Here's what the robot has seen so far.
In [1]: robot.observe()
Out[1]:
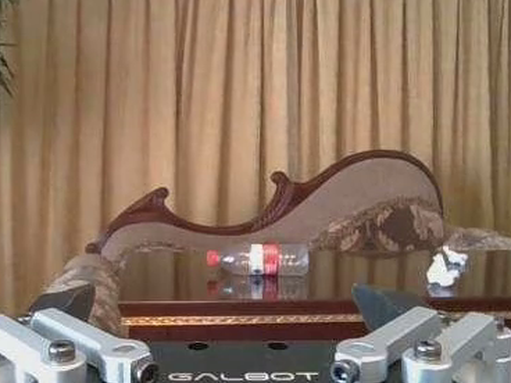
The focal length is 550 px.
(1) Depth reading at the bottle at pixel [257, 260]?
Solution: 1.14 m
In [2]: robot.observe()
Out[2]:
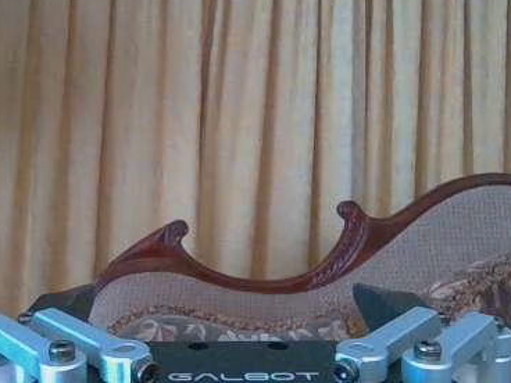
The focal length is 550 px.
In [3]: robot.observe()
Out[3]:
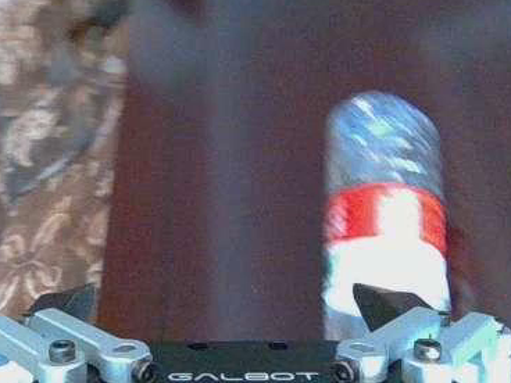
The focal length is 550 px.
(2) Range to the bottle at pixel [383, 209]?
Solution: 0.30 m
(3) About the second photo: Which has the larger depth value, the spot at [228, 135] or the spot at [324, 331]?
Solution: the spot at [228, 135]
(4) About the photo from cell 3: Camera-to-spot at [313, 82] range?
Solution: 0.44 m
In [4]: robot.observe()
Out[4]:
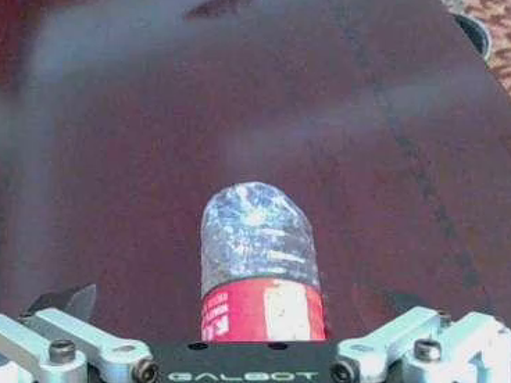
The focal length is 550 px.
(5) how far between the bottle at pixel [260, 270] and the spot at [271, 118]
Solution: 0.17 m
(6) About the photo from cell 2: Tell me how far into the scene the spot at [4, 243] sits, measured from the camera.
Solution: 2.16 m
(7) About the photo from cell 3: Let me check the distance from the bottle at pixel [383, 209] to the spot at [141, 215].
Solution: 0.25 m
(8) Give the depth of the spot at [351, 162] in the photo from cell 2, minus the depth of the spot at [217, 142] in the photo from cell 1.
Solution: -0.77 m
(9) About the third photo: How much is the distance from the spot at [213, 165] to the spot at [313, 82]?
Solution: 0.11 m
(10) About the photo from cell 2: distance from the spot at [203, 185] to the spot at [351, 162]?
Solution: 0.63 m
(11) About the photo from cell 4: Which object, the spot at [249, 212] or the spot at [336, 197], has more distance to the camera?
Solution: the spot at [336, 197]
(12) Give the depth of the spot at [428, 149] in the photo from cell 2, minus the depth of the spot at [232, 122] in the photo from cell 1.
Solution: -0.66 m
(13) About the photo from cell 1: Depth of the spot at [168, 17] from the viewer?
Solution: 2.99 m
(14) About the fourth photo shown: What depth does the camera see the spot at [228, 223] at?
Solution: 0.30 m
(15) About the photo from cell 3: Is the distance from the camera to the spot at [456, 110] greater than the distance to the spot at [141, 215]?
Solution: no
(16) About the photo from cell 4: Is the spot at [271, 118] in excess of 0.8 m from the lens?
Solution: no
